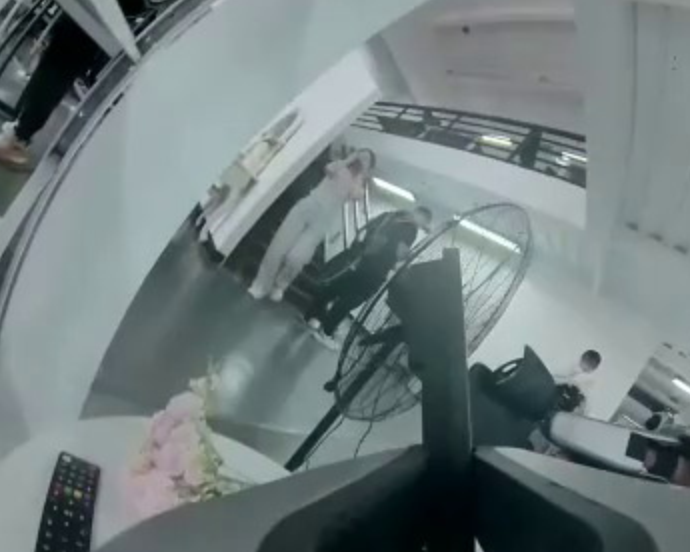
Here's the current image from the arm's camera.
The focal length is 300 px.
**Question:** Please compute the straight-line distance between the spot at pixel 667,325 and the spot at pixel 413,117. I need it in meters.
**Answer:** 5.253 m

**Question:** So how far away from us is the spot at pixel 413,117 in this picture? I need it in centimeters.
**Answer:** 517.0 cm

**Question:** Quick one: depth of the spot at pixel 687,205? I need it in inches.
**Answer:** 48.5 in

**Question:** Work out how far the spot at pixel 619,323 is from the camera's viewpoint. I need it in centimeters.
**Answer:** 250.3 cm

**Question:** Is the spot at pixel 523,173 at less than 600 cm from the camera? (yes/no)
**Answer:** Yes

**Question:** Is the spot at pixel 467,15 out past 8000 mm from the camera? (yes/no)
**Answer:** No

